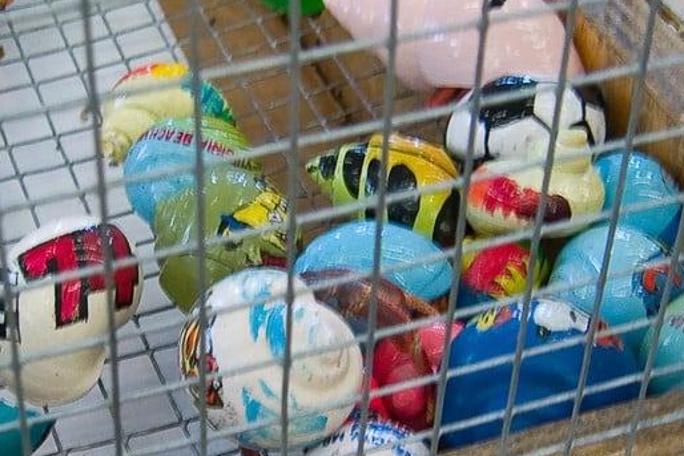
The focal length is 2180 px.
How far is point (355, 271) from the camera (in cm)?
46.9
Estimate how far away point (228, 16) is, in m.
0.623
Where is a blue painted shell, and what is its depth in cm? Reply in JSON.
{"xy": [393, 254], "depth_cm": 48.0}
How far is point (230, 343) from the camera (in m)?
0.448
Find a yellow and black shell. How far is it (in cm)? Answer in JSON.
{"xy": [395, 185], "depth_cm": 50.5}
